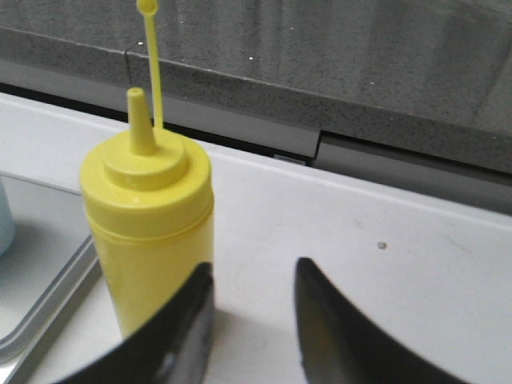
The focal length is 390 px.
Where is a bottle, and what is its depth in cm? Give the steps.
Position in the image: (146, 178)
Endpoints: (89, 223), (211, 189)
Size in pixels = √((211 - 89)² + (223 - 189)²) = 127 px
Real size ≈ 5.6 cm
Distance from the camera = focal length · real size / size in pixels = 390 · 5.6 / 127 = 17.2 cm
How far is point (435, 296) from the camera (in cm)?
33.7
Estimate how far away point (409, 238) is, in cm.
38.5
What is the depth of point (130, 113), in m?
0.16
